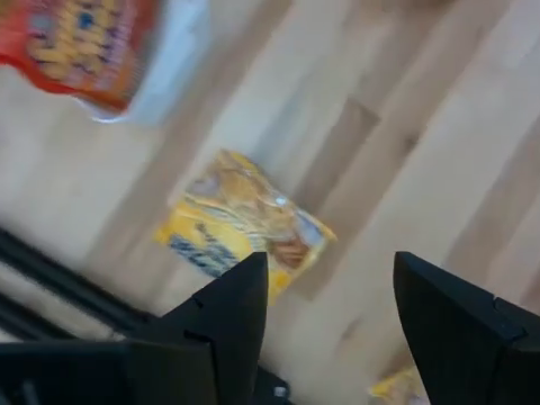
If a person described the yellow packet at <234, 218> as being to the left of the red Maruchan chicken packet at <74, 44> here, did they make an error? Answer: Yes.
Shifting my gaze from the yellow packet at <234, 218> to the red Maruchan chicken packet at <74, 44> in this shot, do my eyes move right or left? Answer: Left.
Does a band rising from the image's bottom edge touch the yellow packet at <234, 218> before it touches the red Maruchan chicken packet at <74, 44>? Answer: Yes.
Rejecting the object shown higher in the frame, which of the yellow packet at <234, 218> or the red Maruchan chicken packet at <74, 44> would be chosen? Answer: The yellow packet.
